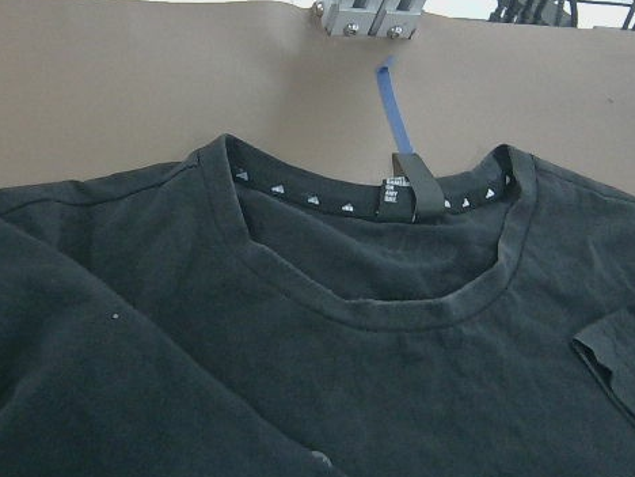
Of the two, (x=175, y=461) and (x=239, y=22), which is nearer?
(x=175, y=461)

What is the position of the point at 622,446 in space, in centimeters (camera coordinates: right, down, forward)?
(15.3, 10.4, 32.7)

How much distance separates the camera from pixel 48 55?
0.36m

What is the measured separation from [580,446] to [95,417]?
0.23 meters

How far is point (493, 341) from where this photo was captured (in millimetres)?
336

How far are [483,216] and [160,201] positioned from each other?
0.618 ft

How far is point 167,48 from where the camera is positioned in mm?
385

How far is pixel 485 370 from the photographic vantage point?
32.7 centimetres

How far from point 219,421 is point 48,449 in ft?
0.23

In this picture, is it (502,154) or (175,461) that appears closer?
(175,461)

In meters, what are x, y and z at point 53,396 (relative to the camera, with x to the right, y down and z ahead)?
(-0.110, 0.066, 0.259)

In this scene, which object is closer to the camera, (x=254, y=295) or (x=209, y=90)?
(x=254, y=295)

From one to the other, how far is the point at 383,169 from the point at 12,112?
0.695 ft

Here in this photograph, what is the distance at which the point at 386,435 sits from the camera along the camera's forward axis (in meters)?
0.29

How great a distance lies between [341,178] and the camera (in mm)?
369

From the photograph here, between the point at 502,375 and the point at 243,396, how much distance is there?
0.14 metres

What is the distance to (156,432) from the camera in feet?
0.87

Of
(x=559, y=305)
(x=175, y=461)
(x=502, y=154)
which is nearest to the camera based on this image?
(x=175, y=461)

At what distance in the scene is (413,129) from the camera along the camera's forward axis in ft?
1.33

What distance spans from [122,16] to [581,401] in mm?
345

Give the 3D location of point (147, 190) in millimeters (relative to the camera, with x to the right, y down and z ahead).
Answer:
(-88, -24, 320)

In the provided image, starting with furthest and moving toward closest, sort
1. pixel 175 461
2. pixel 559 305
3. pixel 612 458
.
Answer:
pixel 559 305 > pixel 612 458 > pixel 175 461

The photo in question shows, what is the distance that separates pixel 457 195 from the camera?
382mm
